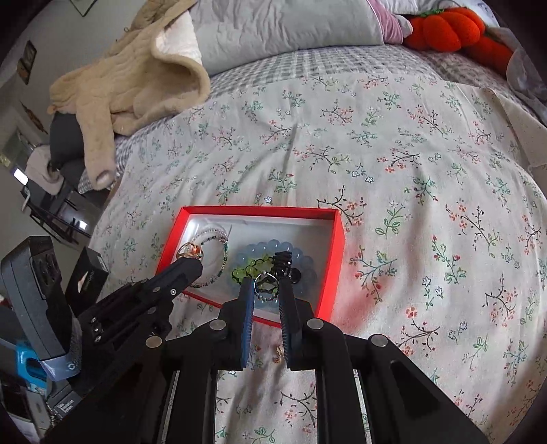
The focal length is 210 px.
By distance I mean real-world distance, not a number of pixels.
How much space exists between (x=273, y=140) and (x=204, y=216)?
0.637 ft

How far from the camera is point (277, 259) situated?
15.9cm

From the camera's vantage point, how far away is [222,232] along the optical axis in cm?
21.9

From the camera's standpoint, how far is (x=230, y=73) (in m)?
0.527

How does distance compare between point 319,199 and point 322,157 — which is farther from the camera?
point 322,157

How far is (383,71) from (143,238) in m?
0.539

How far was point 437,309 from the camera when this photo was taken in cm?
13.0

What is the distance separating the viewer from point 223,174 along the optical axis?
32.6cm

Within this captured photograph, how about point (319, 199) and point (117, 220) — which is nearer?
point (319, 199)

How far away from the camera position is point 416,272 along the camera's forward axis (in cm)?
15.2

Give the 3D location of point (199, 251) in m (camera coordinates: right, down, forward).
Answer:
(-0.072, 0.022, 0.213)

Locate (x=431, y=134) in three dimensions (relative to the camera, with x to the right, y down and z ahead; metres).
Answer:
(0.254, -0.149, 0.224)

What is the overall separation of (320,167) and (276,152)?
87mm

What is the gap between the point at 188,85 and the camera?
48.0 centimetres

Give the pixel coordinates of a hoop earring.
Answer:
[264,280]

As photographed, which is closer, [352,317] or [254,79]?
[352,317]

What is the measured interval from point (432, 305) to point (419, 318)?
0.65 inches

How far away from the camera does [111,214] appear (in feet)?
1.436
